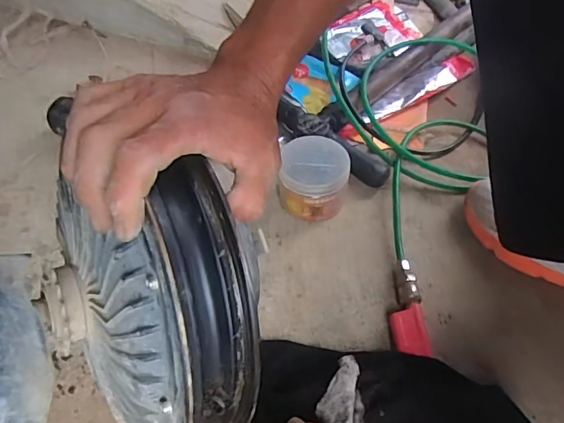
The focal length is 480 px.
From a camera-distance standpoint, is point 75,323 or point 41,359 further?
point 75,323

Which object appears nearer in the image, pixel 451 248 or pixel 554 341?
pixel 554 341

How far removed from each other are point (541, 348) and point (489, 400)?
113 millimetres

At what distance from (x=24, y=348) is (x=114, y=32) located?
749mm

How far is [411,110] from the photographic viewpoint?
2.300 ft

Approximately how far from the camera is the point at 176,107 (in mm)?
285

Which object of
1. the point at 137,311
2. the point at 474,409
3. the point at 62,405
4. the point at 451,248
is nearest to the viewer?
the point at 137,311

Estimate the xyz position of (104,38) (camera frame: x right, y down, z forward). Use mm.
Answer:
(-291, -286, 786)

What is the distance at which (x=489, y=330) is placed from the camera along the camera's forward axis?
49.6cm

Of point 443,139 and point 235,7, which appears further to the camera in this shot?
point 235,7

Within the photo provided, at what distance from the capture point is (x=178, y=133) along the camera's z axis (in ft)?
0.907

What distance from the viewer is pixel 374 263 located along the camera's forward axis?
1.782 ft

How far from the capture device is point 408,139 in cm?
64.0

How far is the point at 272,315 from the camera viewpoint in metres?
0.509

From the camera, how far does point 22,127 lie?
0.716m

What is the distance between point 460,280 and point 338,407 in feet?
0.745

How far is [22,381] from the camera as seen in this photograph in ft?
0.556

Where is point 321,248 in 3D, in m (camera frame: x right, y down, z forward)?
(0.047, 0.041, 0.554)

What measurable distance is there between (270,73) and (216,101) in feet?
0.178

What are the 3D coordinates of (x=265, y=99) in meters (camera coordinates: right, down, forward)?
(-0.011, -0.079, 0.329)

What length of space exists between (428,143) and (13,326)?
0.591 meters

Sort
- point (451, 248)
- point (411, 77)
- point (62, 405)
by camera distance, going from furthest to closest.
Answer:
point (411, 77)
point (451, 248)
point (62, 405)
